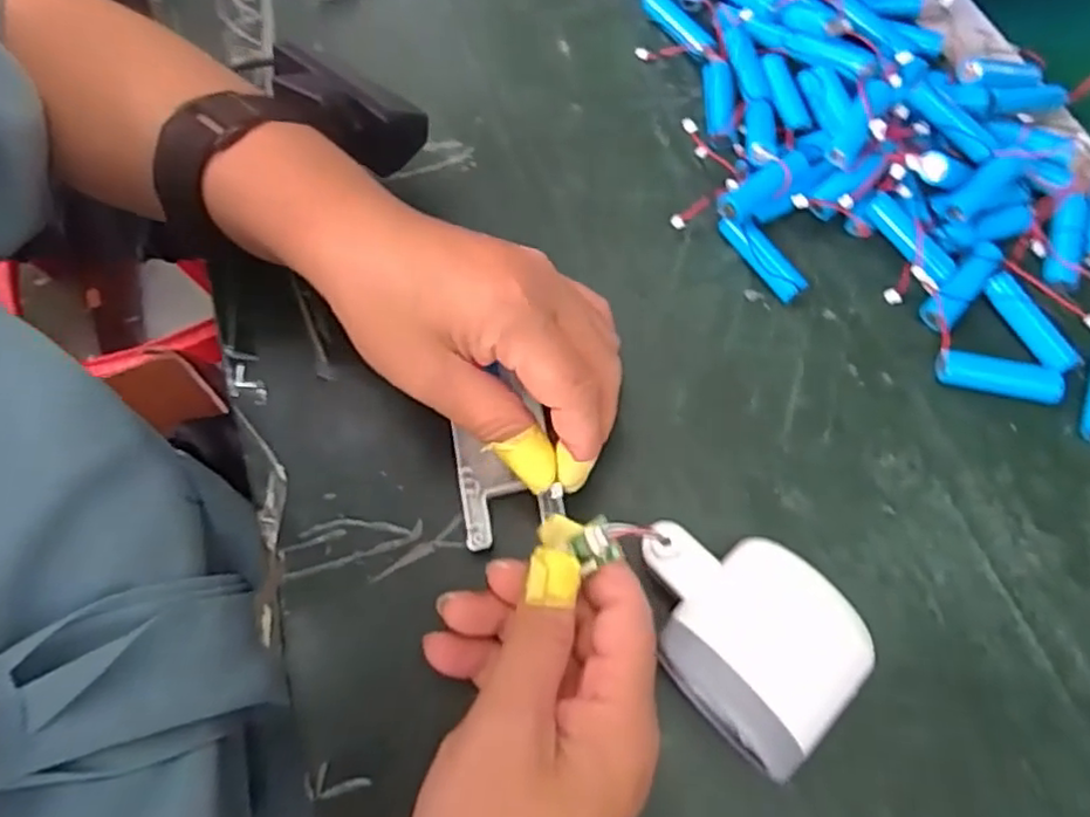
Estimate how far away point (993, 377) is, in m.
0.32
